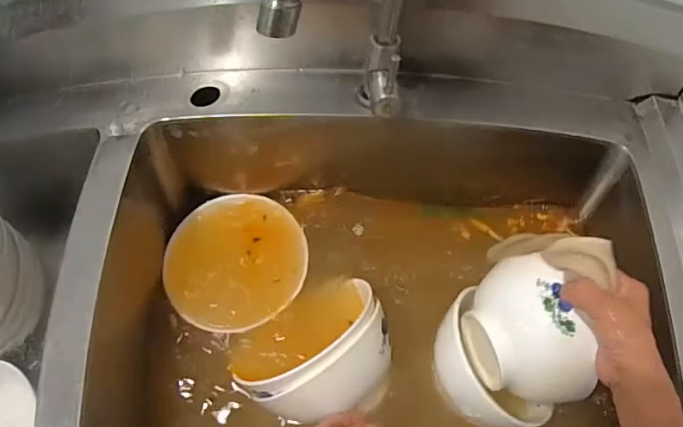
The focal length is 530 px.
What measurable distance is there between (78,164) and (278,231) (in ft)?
0.791

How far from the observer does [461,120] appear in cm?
55.1

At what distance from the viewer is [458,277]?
58.2 cm

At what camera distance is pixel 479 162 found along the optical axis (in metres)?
0.597

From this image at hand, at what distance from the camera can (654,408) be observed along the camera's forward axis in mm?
330

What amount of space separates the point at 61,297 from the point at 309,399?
0.252m

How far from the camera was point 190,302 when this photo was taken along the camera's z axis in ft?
1.857

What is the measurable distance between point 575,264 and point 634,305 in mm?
63

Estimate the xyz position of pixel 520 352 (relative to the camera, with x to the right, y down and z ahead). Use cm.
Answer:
(16.1, 12.4, 44.7)

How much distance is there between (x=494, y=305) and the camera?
47.4 cm

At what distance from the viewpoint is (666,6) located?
0.480 metres

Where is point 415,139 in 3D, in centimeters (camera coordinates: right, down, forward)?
(8.0, -8.3, 58.5)

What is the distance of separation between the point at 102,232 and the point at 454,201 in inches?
15.48

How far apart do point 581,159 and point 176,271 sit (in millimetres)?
488

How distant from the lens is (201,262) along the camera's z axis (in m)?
0.587

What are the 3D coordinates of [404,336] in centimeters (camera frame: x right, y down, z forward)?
(6.6, 13.1, 55.2)

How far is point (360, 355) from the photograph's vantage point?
1.597 ft
